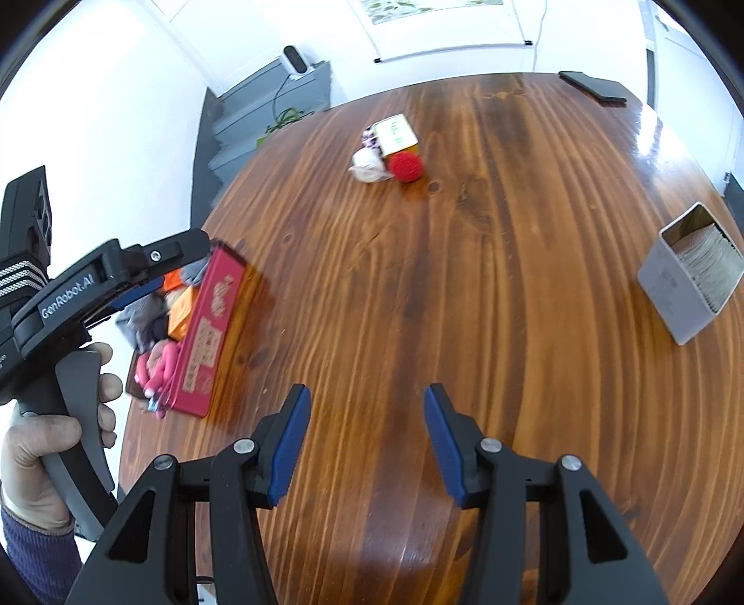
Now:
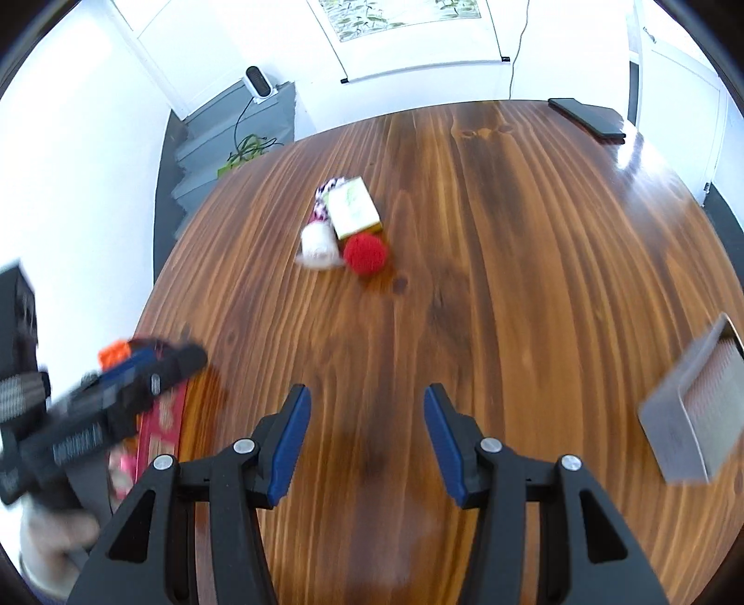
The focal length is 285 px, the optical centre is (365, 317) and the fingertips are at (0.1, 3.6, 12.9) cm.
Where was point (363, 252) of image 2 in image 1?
[404, 164]
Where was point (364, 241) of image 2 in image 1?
[405, 156]
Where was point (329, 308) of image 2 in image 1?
[376, 205]
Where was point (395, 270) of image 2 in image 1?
[429, 179]
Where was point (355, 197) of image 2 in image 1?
[399, 127]
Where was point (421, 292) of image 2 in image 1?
[450, 191]
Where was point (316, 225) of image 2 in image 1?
[366, 150]
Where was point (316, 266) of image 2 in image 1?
[366, 179]
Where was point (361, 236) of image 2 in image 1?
[403, 153]
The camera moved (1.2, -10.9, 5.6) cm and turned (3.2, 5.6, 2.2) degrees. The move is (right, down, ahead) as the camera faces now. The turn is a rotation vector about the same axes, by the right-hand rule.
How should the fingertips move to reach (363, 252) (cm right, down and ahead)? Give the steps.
Same point in image 1: (404, 164)
Lens distortion: too large to triangulate
Depth ≈ 26.4 cm
Right of the camera = (x - centre x) * depth / focal length = (363 - 365) * 26.4 / 285 = -0.2 cm
Down from the camera = (y - centre y) * depth / focal length = (252 - 317) * 26.4 / 285 = -6.0 cm
Offset = (right, down, depth) - fingertips = (-0.2, -6.0, 26.4) - (0.1, 3.6, 12.9) = (-0.3, -9.6, 13.5) cm
Between the fingers? no
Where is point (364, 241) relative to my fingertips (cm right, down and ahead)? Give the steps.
Same point in image 1: (405, 156)
Lens distortion: too large to triangulate
Depth ≈ 26.2 cm
Right of the camera = (x - centre x) * depth / focal length = (364 - 365) * 26.2 / 285 = -0.1 cm
Down from the camera = (y - centre y) * depth / focal length = (241 - 317) * 26.2 / 285 = -7.0 cm
Offset = (right, down, depth) - fingertips = (-0.1, -7.0, 26.2) - (0.1, 3.6, 12.9) = (-0.2, -10.6, 13.3) cm
Between the fingers? no
